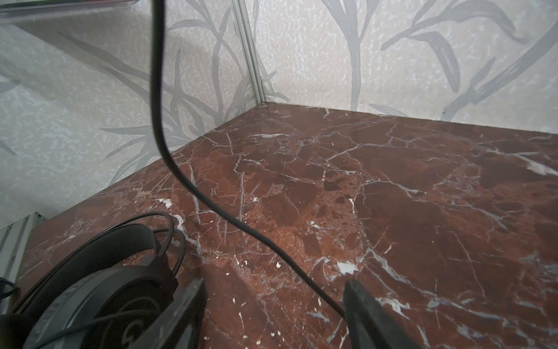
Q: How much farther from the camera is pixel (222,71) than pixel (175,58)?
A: Roughly 10.4cm
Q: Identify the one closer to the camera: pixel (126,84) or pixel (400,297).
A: Pixel (400,297)
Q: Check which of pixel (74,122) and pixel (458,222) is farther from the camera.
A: Pixel (74,122)
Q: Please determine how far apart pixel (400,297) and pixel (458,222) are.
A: Roughly 12.0cm
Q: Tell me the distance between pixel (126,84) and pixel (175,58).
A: Roughly 15.3cm
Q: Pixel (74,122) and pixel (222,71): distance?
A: Roughly 43.5cm
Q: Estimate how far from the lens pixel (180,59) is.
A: Roughly 59.6cm
